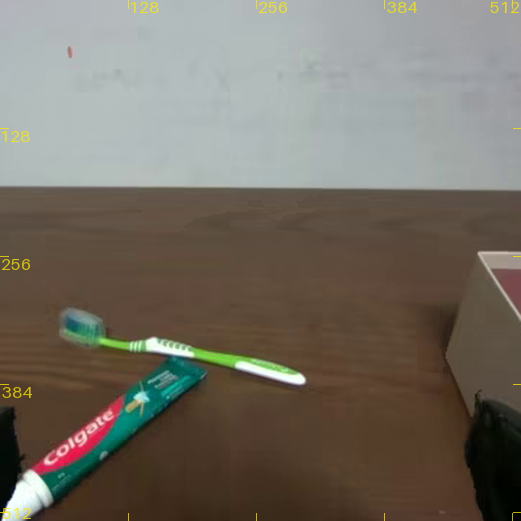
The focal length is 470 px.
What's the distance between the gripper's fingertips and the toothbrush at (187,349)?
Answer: 10.1 inches
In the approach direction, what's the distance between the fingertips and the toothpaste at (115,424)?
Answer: 5.4 inches
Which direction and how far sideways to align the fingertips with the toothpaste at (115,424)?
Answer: 2.8 inches to the left
